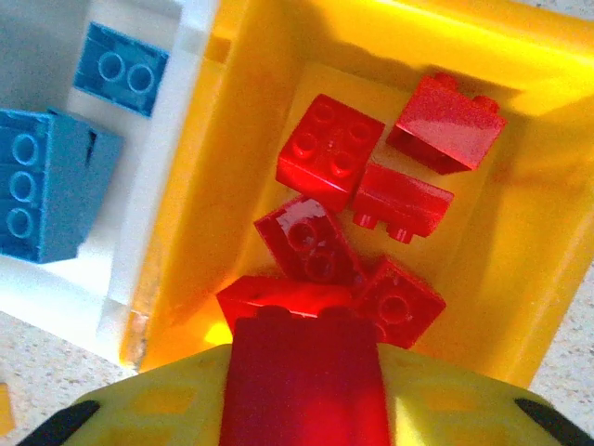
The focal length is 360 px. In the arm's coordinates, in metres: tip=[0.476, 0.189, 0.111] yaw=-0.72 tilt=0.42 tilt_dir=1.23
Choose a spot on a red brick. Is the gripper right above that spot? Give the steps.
Red brick: pixel (306, 357)
Where the gripper would land: (303, 361)
Error right in the picture ~ 0.003 m
Error up in the picture ~ 0.008 m
Picture right, in the arm's axes = (cos(yaw), sin(yaw)) = (cos(-0.72), sin(-0.72)) = (0.752, -0.659)
Picture up, in the arm's axes = (-sin(yaw), cos(yaw)) = (0.659, 0.752)
Move = error right * picture right + error up * picture up = 0.003 * (0.752, -0.659) + 0.008 * (0.659, 0.752) = (0.008, 0.004) m
Target = tip + move = (0.476, 0.189) + (0.008, 0.004) = (0.484, 0.193) m
Distance to move = sqrt(0.008**2 + 0.004**2) = 0.009 m
Lined up (within 0.02 m)? 0.009 < 0.02, so yes
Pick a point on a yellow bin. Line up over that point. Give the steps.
Yellow bin: pixel (520, 233)
Where the gripper would land: (303, 361)
Error right in the picture ~ 0.067 m
Error up in the picture ~ 0.030 m
Picture right, in the arm's axes = (cos(yaw), sin(yaw)) = (cos(-0.72), sin(-0.72)) = (0.752, -0.659)
Picture up, in the arm's axes = (-sin(yaw), cos(yaw)) = (0.659, 0.752)
Move = error right * picture right + error up * picture up = 0.067 * (0.752, -0.659) + 0.030 * (0.659, 0.752) = (0.070, -0.022) m
Target = tip + move = (0.476, 0.189) + (0.070, -0.022) = (0.546, 0.167) m
Distance to move = sqrt(0.070**2 + (-0.022)**2) = 0.073 m
Lined up to begin with (within 0.02 m)? 0.073 >= 0.02, so no
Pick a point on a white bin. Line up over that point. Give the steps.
White bin: pixel (141, 186)
Where the gripper would land: (303, 361)
Error right in the picture ~ -0.054 m
Error up in the picture ~ 0.046 m
Picture right, in the arm's axes = (cos(yaw), sin(yaw)) = (cos(-0.72), sin(-0.72)) = (0.752, -0.659)
Picture up, in the arm's axes = (-sin(yaw), cos(yaw)) = (0.659, 0.752)
Move = error right * picture right + error up * picture up = -0.054 * (0.752, -0.659) + 0.046 * (0.659, 0.752) = (-0.010, 0.070) m
Target = tip + move = (0.476, 0.189) + (-0.010, 0.070) = (0.466, 0.259) m
Distance to move = sqrt((-0.010)**2 + 0.070**2) = 0.071 m
Lined up to begin with (within 0.02 m)? 0.071 >= 0.02, so no
